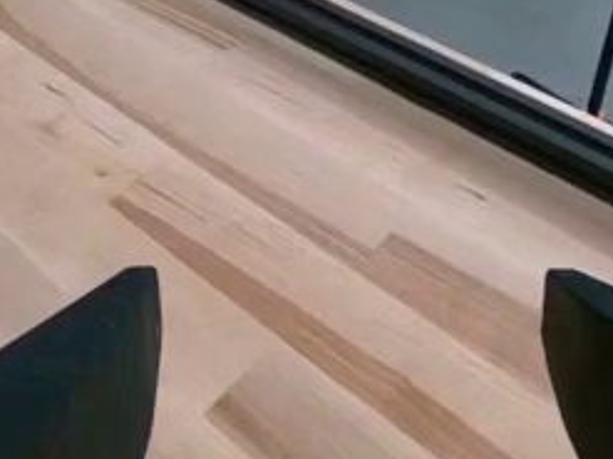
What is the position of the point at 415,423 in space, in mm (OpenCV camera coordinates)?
(41, 72, 312)

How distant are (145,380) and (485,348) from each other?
0.250 m

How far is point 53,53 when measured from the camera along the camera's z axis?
0.453 meters

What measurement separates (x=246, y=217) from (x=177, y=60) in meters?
0.118

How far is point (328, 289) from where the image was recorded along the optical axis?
34.9 centimetres

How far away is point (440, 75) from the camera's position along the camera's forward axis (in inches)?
16.03

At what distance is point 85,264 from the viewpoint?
0.365 meters

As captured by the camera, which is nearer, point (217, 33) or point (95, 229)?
point (95, 229)

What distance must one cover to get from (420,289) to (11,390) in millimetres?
284

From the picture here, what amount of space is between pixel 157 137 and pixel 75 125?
47 mm

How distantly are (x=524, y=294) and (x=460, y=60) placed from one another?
0.133 metres

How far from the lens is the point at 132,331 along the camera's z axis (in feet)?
0.298

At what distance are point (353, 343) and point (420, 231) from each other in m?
0.063

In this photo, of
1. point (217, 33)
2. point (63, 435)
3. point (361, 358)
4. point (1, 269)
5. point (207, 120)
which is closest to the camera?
point (63, 435)

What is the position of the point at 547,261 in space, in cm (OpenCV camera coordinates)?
(10.2, 1.3, 34.9)

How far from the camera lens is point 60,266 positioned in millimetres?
365

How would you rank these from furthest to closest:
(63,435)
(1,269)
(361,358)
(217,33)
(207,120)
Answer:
(217,33) > (207,120) > (1,269) > (361,358) > (63,435)

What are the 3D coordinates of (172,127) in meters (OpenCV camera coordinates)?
(-0.069, -0.053, 0.412)

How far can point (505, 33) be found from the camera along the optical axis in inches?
70.10

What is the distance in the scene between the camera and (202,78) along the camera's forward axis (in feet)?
1.415

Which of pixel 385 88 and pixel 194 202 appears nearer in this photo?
pixel 194 202

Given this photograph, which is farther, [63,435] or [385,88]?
[385,88]

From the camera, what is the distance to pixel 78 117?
42.1cm
